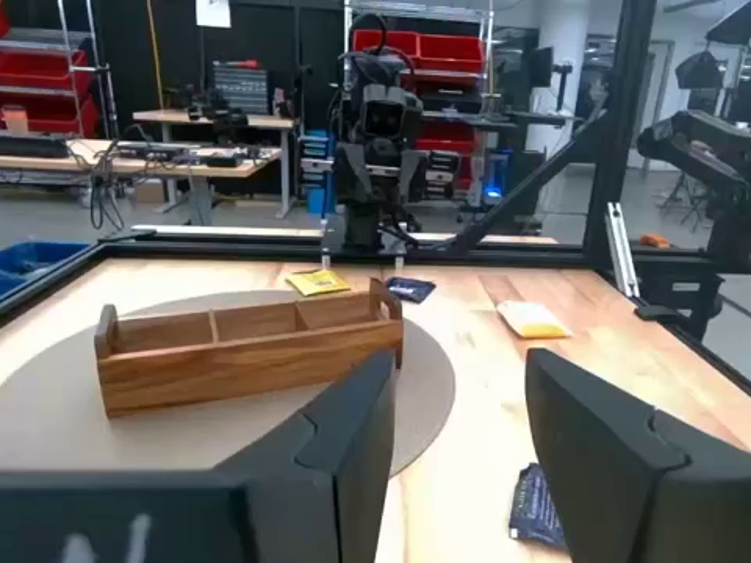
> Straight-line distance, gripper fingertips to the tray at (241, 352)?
Approx. 13.1 inches
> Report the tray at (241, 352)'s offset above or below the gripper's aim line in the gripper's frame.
Down by 5.2 inches
